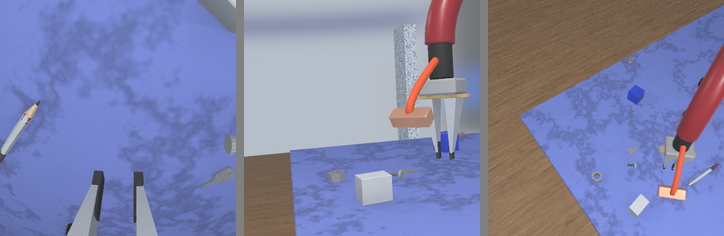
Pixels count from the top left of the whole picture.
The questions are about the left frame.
<question>What distance is the pencil @ (16, 133) from the camera at? Tell me briefly.</question>
<answer>Roughly 0.172 m from the viewpoint.</answer>
<question>Which is closer to the camera if you compare the spot at (133, 80) and the key @ (221, 176)? Answer in a sentence.</question>
<answer>Pretty sure it's the spot at (133, 80).</answer>
<question>How far does the pencil @ (16, 133) sit from the spot at (227, 117)? Answer in a sentence.</question>
<answer>The distance is about 0.213 m.</answer>
